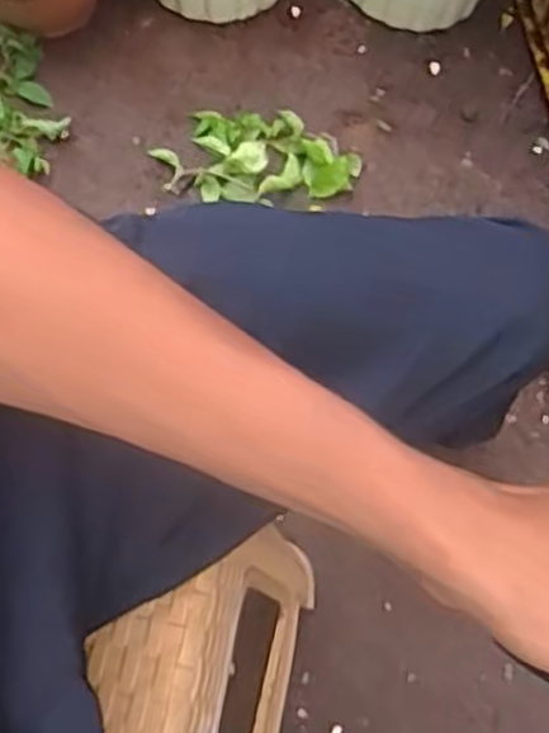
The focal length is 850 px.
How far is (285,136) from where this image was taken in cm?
101.2

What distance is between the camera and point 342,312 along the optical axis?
44.9 centimetres

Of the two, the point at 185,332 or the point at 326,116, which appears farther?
the point at 326,116

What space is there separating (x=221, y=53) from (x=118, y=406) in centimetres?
89.1

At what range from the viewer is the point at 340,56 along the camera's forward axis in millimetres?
1077

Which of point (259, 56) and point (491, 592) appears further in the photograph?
point (259, 56)

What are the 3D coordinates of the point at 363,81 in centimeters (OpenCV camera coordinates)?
(11.6, -37.1, 107.0)

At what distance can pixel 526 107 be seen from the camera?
42.19 inches

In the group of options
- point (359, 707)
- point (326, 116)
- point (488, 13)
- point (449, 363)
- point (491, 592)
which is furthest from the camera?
point (488, 13)

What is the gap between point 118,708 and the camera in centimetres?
41.6

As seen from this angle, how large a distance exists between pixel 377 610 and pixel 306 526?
102mm

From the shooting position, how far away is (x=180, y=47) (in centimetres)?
106.6

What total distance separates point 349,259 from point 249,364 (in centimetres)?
18.6

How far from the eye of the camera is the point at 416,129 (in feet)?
3.48

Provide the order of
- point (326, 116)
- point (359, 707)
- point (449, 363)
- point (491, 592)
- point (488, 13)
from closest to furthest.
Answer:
1. point (491, 592)
2. point (449, 363)
3. point (359, 707)
4. point (326, 116)
5. point (488, 13)

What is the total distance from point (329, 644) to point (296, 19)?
0.76 metres

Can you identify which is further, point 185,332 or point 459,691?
point 459,691

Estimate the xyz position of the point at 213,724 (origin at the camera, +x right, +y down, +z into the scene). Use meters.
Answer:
(-0.031, 0.181, 0.468)

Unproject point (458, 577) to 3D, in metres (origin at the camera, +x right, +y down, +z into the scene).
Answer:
(0.056, 0.063, 0.267)

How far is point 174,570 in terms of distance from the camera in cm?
40.8

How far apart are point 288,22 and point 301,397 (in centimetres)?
94.3

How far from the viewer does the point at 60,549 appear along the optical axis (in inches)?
13.11
